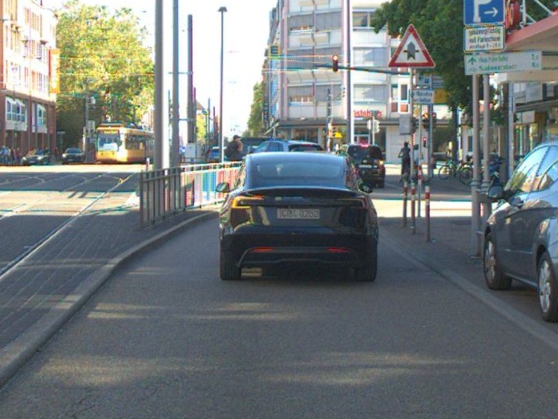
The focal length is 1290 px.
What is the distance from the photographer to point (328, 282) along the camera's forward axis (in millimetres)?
14912

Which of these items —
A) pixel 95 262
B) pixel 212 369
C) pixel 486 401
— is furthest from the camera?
pixel 95 262

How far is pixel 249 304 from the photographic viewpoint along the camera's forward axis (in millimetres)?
12874

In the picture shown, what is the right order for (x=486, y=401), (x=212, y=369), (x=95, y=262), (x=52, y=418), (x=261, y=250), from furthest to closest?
(x=95, y=262) > (x=261, y=250) > (x=212, y=369) > (x=486, y=401) > (x=52, y=418)

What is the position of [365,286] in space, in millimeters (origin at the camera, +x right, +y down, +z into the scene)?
(963, 817, 14508)

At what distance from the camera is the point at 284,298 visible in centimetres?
1340

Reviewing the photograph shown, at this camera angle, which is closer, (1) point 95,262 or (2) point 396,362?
(2) point 396,362

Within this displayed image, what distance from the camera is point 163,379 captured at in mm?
8746

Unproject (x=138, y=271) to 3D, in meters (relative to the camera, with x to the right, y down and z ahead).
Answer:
(-1.75, 0.73, 16.23)

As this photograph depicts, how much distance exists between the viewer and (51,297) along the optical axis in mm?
12551

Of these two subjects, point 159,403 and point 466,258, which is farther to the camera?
point 466,258

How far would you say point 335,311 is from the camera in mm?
12423

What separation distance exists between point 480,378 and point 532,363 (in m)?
0.86

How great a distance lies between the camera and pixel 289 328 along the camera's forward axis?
1106 cm

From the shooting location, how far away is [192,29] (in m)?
52.4

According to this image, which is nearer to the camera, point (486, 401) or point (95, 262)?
point (486, 401)

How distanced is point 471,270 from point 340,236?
2602mm

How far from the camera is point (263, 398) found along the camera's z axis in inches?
318

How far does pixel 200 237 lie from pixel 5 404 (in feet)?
47.2

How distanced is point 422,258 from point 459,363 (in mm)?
8853

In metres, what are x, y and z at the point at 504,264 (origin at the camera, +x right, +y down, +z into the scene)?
(2.40, 0.56, 13.77)

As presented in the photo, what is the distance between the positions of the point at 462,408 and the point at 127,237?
1328 centimetres

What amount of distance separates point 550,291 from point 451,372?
9.34ft
